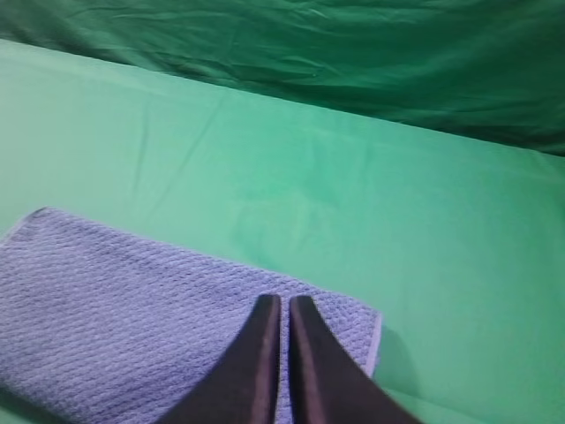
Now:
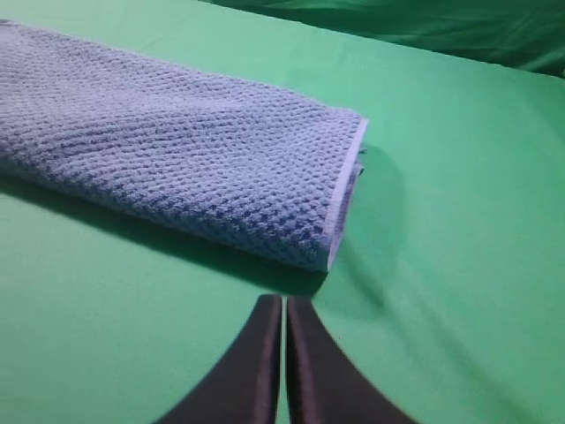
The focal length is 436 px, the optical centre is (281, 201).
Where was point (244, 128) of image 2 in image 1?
hidden
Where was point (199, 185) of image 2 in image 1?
out of view
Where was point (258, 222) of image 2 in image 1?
out of view
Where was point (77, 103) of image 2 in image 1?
[113, 338]
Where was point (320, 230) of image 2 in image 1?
out of view
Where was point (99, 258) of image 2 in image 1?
out of view
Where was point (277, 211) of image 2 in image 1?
out of view
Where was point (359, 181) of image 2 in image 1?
hidden
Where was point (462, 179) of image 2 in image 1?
[476, 377]
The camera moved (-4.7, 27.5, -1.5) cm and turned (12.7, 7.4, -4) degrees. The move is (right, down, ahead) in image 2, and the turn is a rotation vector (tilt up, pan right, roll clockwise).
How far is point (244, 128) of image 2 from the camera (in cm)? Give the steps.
In image 1: hidden, so can't triangulate
Estimated depth: about 35.4 cm
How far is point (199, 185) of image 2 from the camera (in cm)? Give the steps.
In image 1: out of view, so can't triangulate
Estimated depth: about 29.8 cm
